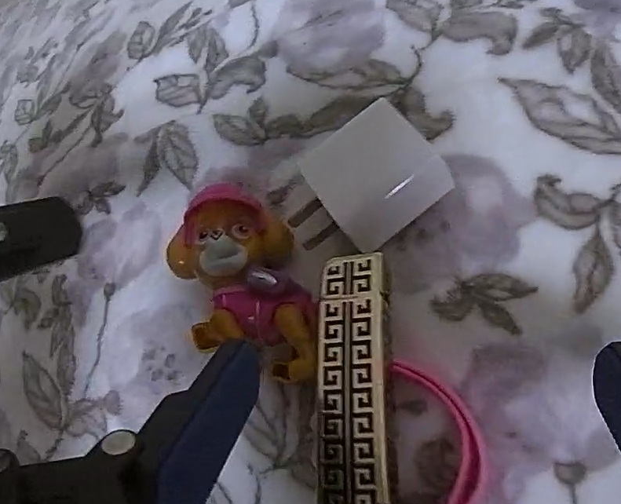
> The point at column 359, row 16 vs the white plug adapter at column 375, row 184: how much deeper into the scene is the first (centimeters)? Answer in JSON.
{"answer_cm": 6.7}
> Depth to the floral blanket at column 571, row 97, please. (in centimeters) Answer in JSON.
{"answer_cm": 16.5}
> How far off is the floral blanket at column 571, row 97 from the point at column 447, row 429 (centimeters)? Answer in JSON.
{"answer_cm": 13.6}
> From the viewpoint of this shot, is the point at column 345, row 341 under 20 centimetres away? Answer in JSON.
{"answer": true}
